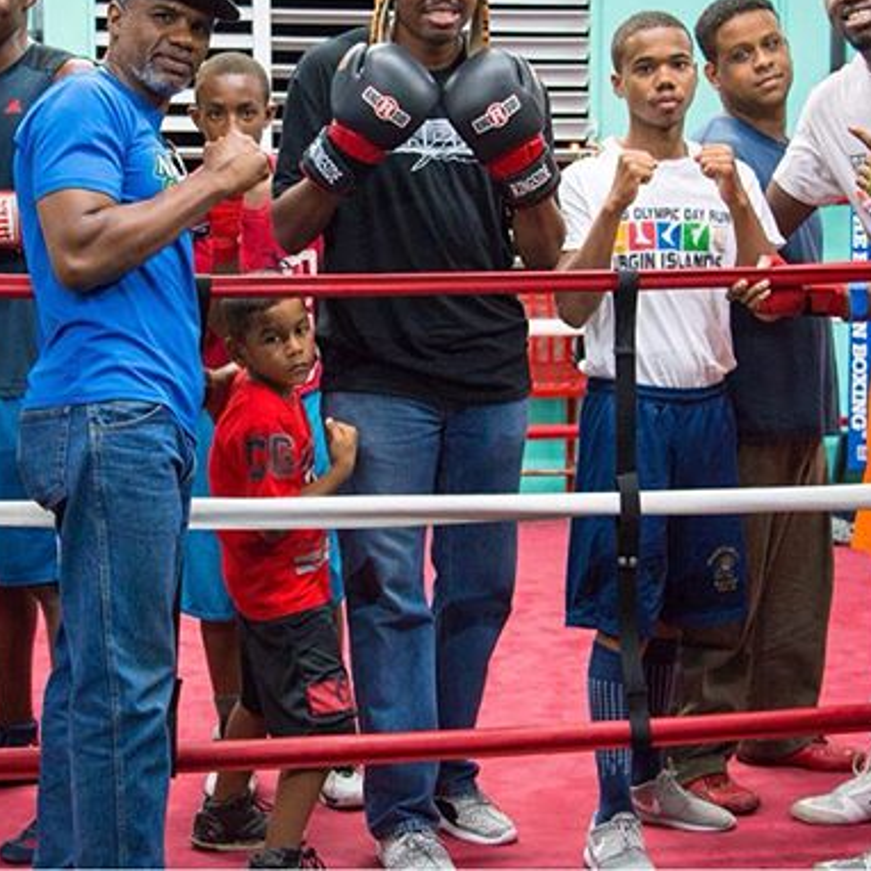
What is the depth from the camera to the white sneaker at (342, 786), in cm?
270.5
